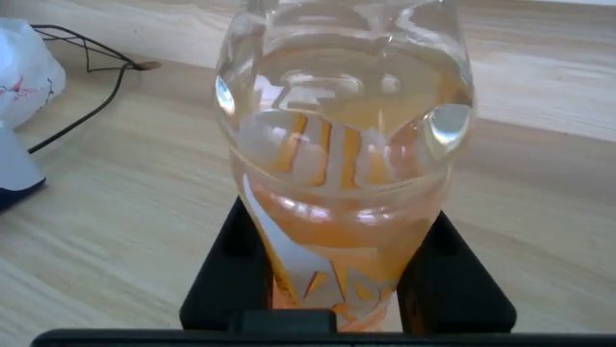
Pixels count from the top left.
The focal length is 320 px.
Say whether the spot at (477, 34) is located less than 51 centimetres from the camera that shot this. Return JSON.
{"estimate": true}
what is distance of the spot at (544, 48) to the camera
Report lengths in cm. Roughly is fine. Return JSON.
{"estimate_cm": 35}
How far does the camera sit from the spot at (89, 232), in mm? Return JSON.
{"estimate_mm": 260}
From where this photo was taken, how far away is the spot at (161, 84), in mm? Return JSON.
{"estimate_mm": 510}
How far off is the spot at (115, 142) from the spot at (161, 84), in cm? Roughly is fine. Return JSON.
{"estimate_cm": 17}
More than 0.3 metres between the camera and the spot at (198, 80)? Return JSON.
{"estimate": true}
